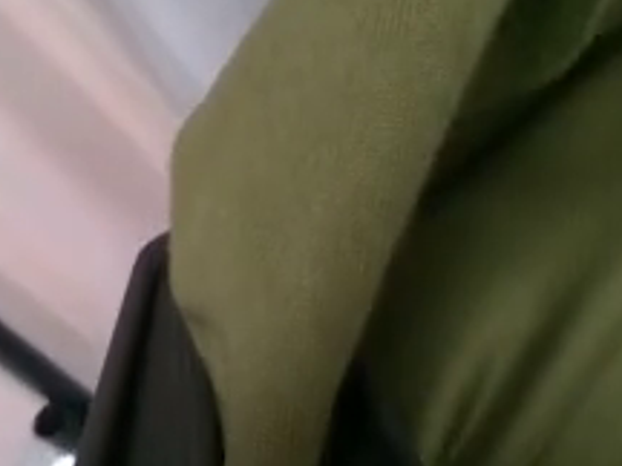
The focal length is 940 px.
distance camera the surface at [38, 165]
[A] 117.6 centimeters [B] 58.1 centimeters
[A] 117.6 centimeters
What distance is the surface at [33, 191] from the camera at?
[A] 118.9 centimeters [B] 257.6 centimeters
[A] 118.9 centimeters
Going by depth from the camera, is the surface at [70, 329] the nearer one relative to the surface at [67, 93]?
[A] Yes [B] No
[B] No
